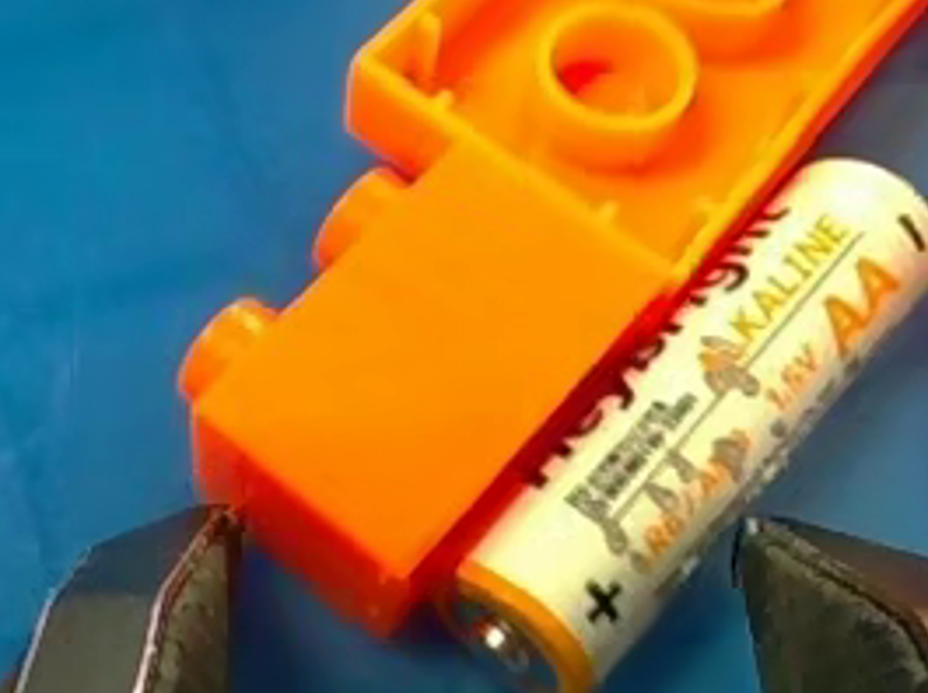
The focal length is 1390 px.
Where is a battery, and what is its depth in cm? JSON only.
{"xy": [614, 519], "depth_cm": 9.7}
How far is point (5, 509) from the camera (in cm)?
10.9
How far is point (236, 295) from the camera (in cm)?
11.7
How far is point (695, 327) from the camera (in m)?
0.105
